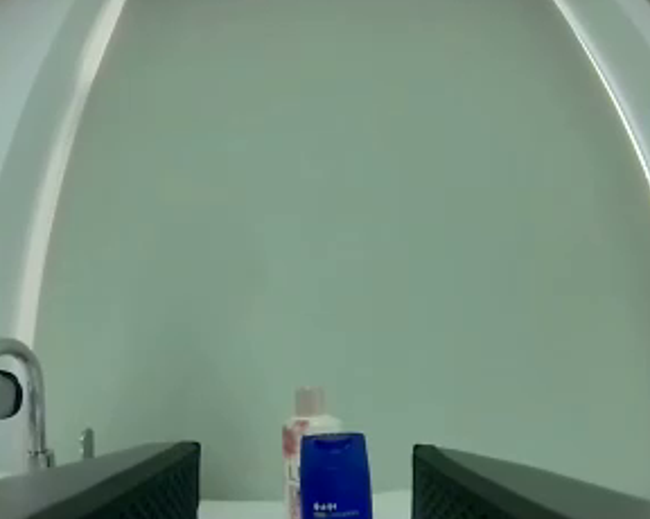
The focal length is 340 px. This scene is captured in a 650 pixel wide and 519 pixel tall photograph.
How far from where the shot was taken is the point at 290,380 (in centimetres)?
55.2

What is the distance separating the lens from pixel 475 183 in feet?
2.20

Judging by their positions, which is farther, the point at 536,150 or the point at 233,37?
the point at 233,37

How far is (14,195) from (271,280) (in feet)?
1.98

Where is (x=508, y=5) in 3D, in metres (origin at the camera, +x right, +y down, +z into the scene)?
(0.585, -0.804, 0.888)

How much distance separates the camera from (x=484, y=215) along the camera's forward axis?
2.123 feet

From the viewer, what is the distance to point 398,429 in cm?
52.3

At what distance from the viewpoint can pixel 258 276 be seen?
2.011ft

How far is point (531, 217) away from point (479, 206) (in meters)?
0.12

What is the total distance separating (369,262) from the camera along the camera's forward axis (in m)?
0.62

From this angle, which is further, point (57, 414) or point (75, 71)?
point (75, 71)

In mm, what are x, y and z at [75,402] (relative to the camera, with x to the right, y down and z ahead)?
(-484, 275, 533)

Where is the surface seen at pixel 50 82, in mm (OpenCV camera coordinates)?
(-690, -470, 676)

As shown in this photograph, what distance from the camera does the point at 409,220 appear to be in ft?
2.12

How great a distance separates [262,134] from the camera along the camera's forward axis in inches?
28.31

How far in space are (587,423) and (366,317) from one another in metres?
0.47

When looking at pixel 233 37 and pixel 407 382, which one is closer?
pixel 407 382

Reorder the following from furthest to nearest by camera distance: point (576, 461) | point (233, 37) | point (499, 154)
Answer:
point (233, 37), point (499, 154), point (576, 461)

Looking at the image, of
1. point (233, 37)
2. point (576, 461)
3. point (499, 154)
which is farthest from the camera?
point (233, 37)

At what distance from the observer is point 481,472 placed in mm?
67

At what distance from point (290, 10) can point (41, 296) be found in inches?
38.93

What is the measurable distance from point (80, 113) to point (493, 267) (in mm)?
1078

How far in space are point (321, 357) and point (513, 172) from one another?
551 millimetres
